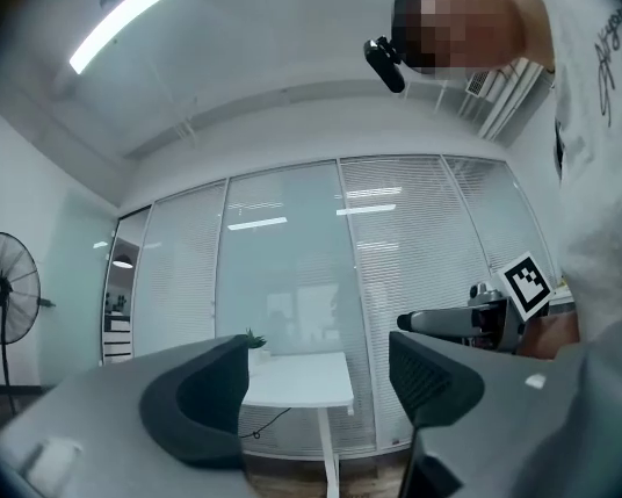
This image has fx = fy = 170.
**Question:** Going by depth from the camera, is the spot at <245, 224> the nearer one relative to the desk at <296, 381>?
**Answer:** no

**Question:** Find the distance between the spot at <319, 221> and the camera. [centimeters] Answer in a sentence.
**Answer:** The spot at <319, 221> is at a depth of 131.9 centimeters.

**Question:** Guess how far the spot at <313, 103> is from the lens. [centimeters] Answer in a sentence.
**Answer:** Along the camera's viewing axis, the spot at <313, 103> is 185.3 centimeters out.

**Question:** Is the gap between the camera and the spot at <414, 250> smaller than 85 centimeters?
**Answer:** no

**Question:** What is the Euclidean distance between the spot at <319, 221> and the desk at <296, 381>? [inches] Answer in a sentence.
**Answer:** The desk at <296, 381> lies at a distance from the spot at <319, 221> of about 40.9 inches.

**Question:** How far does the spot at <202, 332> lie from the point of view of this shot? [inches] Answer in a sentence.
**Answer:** From the lens, the spot at <202, 332> is about 45.6 inches away.

